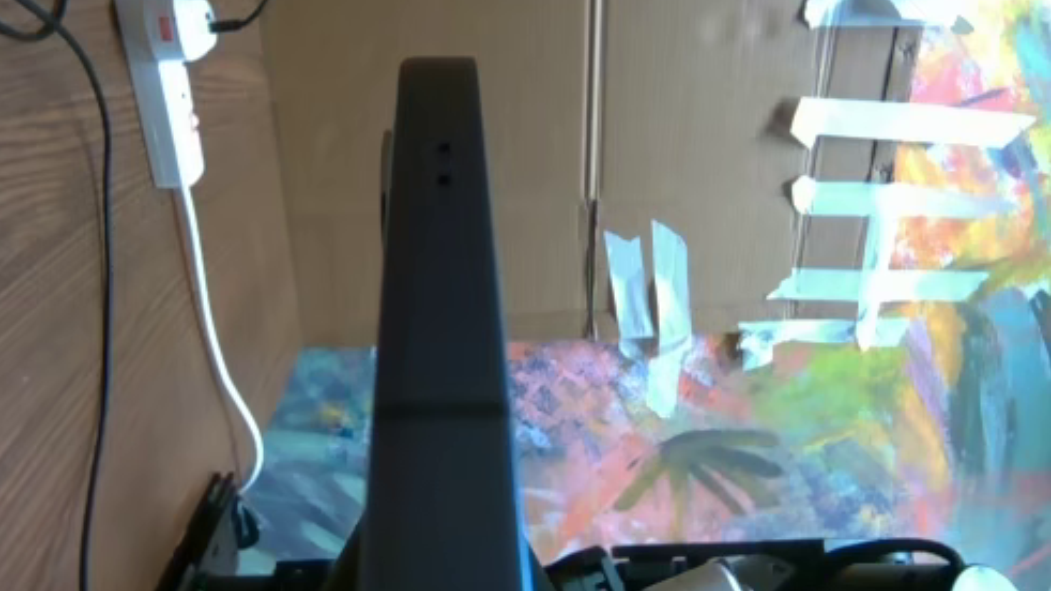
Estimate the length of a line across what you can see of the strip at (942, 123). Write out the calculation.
Real size ≈ 34.0 cm
Endpoints: (793, 123), (1032, 123)
Apparent size = 1032 - 793 = 239 px
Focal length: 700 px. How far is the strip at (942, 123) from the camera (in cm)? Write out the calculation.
Depth = focal length * real size / apparent size = 700 * 34.0 / 239 = 99.6 cm
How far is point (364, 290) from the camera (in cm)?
104.4
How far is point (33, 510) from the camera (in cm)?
39.2
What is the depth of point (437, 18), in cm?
90.0
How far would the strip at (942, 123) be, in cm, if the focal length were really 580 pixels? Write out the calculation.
Depth = focal length * real size / apparent size = 580 * 34.0 / 239 = 82.5 cm
